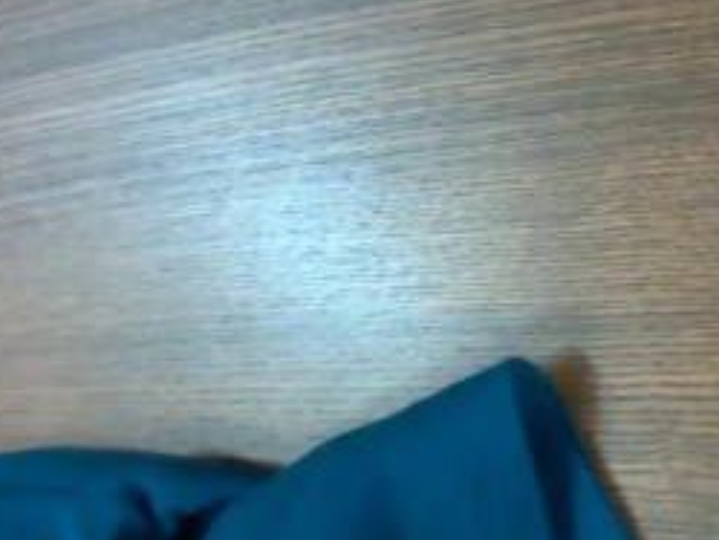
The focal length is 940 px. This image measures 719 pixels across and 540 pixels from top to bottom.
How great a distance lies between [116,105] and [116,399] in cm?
10.3

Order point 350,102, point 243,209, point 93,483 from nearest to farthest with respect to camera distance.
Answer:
point 350,102
point 243,209
point 93,483

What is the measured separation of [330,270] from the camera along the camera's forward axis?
12.00 inches

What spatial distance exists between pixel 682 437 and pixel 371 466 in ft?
0.289

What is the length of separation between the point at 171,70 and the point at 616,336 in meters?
0.178

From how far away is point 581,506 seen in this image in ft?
0.829

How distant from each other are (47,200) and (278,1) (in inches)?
4.78

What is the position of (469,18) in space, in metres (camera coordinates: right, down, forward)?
(0.033, -0.073, 0.275)

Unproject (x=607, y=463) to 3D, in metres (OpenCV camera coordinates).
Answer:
(0.070, 0.054, 0.254)

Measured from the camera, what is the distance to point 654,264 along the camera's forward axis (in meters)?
0.245

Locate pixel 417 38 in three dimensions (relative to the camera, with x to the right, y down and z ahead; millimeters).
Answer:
(18, -68, 285)

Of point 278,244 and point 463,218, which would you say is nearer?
point 463,218

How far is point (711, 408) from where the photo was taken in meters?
0.237

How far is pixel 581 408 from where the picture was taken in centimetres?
25.8

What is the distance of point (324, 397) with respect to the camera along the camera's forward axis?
1.010ft

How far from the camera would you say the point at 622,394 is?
251 millimetres

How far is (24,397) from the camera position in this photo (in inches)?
15.17

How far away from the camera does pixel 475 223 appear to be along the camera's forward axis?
10.86 inches

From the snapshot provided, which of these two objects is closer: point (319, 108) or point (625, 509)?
point (625, 509)

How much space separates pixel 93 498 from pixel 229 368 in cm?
6.8

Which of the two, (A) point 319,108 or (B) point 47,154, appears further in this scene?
(B) point 47,154

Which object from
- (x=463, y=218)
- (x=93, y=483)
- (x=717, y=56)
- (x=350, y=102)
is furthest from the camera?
(x=93, y=483)

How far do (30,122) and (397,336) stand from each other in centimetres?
17.1
